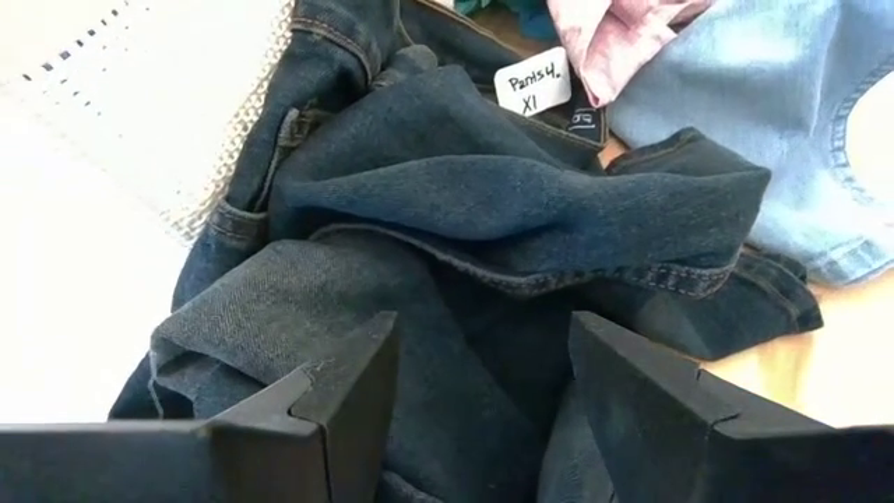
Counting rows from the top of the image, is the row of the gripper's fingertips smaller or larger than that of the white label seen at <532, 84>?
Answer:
The row number is larger for the gripper's fingertips.
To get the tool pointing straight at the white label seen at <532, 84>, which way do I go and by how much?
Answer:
I'd say 0.042 m right and 0.060 m up.
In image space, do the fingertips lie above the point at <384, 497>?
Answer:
Yes.
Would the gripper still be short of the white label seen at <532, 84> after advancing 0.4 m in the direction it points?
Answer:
no
